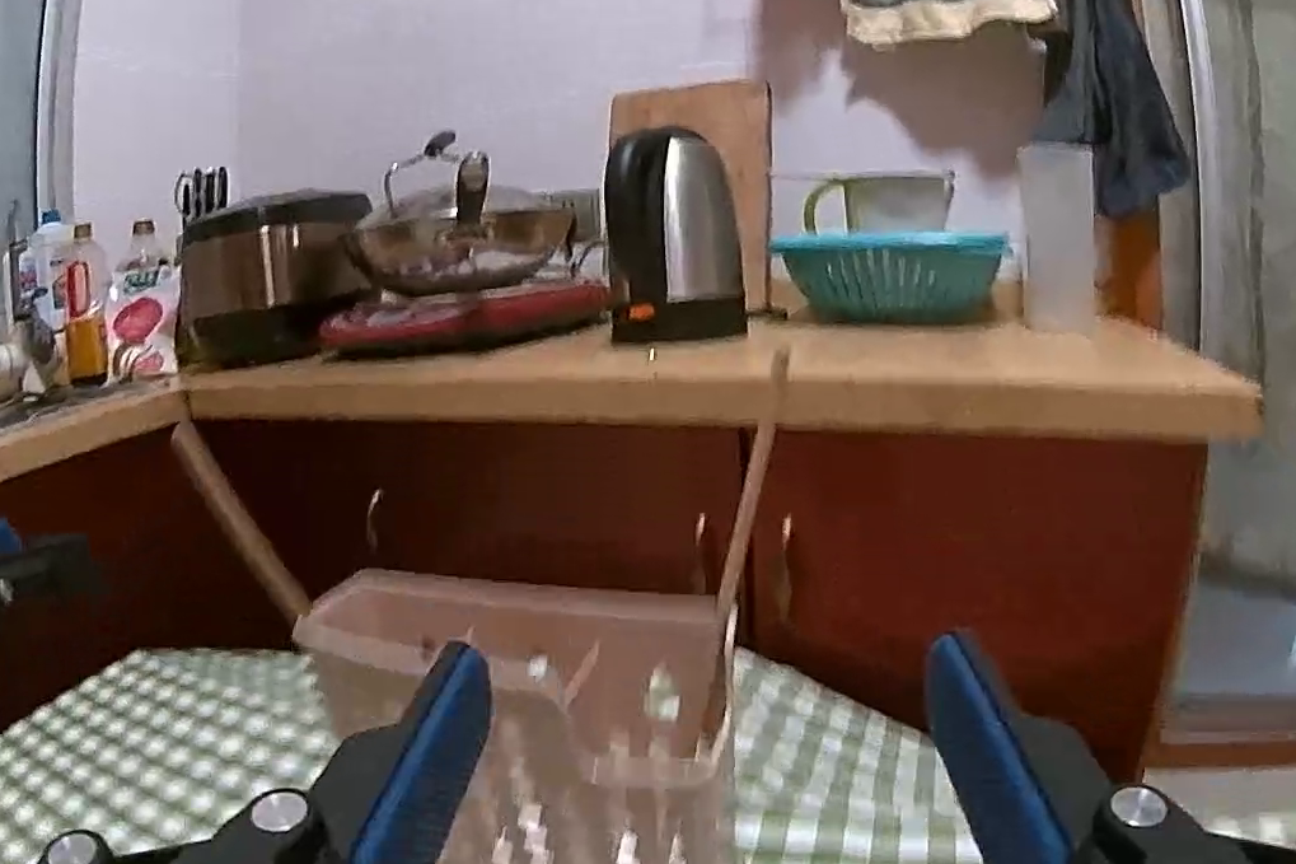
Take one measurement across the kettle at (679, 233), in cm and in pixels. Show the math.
Physical size: about 13.6 cm
Endpoints: (607, 239), (736, 229)
Size in pixels = sqrt((736 - 607)^2 + (239 - 229)^2) = 129 px
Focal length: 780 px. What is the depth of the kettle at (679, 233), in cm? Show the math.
Depth = focal length * physical size / size in pixels = 780 * 13.6 / 129 = 82.2 cm
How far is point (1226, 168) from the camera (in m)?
1.084
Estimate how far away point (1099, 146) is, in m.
0.866
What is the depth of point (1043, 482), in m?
0.553
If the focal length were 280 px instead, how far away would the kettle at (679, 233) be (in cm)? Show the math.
Depth = focal length * physical size / size in pixels = 280 * 13.6 / 129 = 29.5 cm
